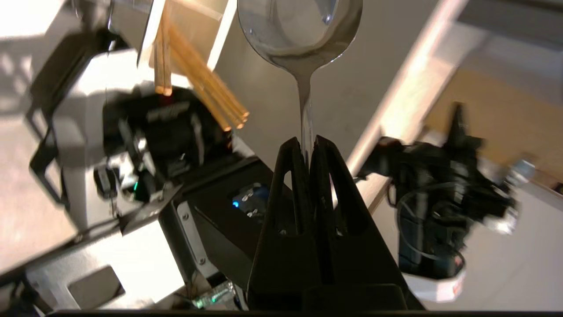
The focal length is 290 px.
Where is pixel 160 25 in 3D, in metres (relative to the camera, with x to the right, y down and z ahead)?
(-0.121, -0.136, 0.281)

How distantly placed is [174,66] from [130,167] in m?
0.531

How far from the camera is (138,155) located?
72.8 cm

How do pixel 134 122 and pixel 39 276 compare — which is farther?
pixel 134 122

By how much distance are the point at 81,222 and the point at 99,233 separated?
41.3 cm

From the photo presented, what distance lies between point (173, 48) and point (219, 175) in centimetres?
23.5

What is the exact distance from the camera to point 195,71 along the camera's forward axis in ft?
1.018

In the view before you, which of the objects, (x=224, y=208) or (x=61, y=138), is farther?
(x=61, y=138)

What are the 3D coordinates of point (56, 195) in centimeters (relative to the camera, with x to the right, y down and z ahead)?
(-53.4, 7.9, 67.1)

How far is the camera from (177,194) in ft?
1.501

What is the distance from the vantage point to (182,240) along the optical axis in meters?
0.449

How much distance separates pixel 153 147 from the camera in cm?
73.3

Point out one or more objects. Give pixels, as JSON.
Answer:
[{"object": "long-handled spoon", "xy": [301, 33]}]

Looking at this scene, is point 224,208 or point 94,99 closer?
point 224,208

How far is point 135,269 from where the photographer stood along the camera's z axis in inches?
16.29

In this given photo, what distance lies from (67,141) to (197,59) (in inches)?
18.71

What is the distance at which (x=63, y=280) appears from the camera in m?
0.368

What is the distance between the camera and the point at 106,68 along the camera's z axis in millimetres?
572
